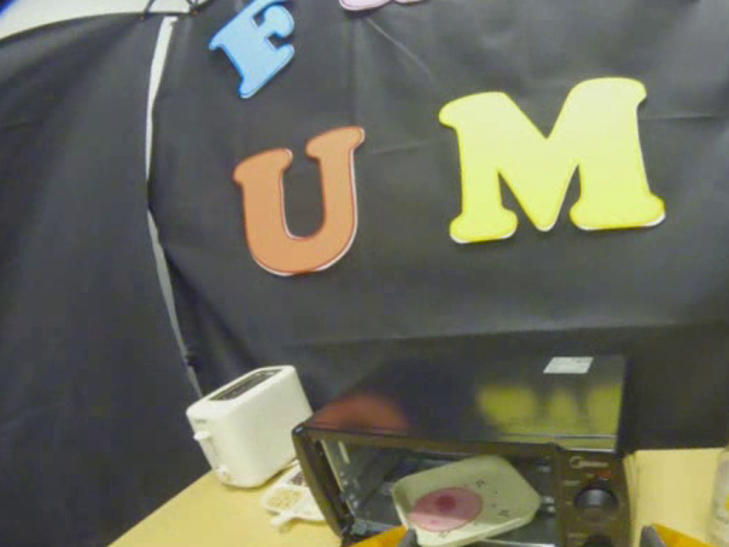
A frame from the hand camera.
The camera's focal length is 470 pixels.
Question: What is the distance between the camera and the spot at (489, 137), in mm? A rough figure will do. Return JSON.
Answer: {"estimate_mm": 744}

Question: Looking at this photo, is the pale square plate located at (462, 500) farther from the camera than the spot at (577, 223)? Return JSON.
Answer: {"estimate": false}

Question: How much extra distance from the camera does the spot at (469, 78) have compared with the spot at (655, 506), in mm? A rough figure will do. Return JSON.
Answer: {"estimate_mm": 380}

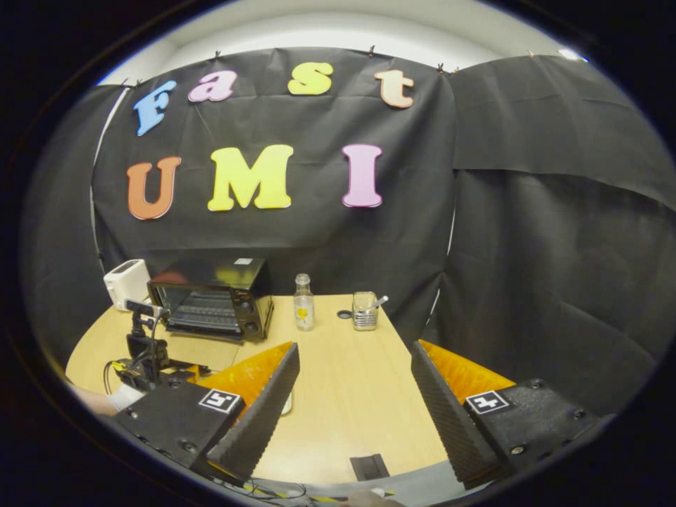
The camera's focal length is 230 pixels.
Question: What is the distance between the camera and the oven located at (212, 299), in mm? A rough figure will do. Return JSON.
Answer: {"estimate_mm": 678}

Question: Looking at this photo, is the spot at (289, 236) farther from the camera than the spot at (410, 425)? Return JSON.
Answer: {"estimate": true}

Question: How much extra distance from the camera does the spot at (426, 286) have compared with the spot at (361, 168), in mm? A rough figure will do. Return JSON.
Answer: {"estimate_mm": 179}

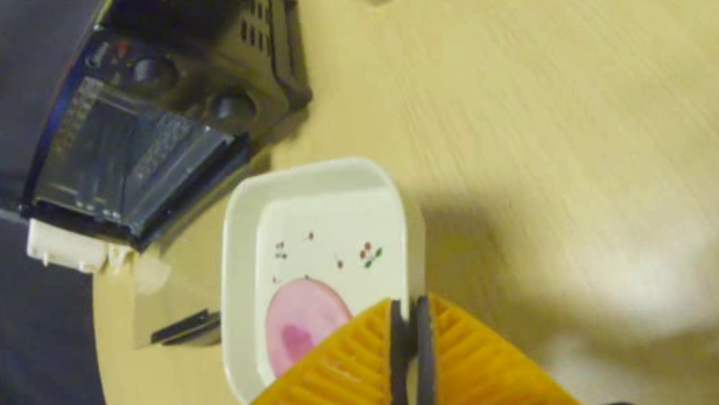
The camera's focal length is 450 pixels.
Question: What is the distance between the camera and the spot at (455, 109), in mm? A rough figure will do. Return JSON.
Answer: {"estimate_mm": 259}

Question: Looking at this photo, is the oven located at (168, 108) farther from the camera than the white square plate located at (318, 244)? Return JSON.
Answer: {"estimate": true}

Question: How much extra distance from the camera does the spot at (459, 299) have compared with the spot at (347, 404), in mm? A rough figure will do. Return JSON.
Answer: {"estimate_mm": 129}

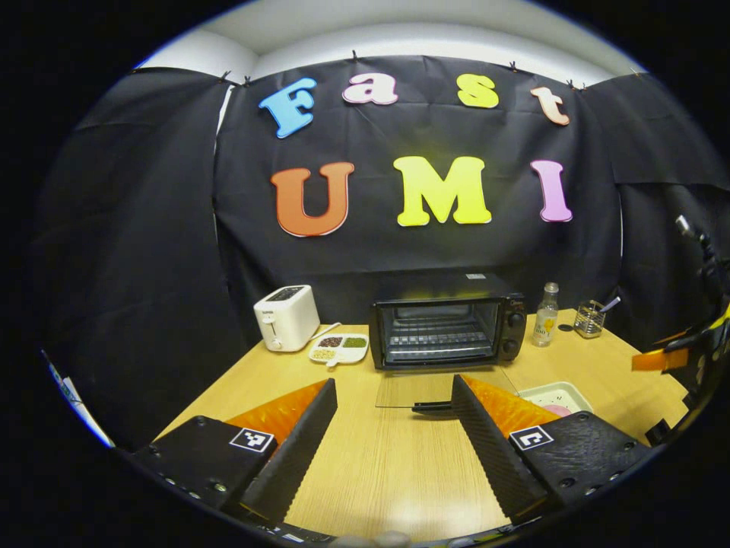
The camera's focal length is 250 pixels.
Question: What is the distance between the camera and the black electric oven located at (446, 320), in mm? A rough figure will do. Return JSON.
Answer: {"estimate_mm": 641}

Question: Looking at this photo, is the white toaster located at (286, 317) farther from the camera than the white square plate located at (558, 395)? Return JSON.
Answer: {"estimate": true}

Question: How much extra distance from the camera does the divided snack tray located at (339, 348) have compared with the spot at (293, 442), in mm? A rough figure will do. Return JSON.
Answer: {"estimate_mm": 561}

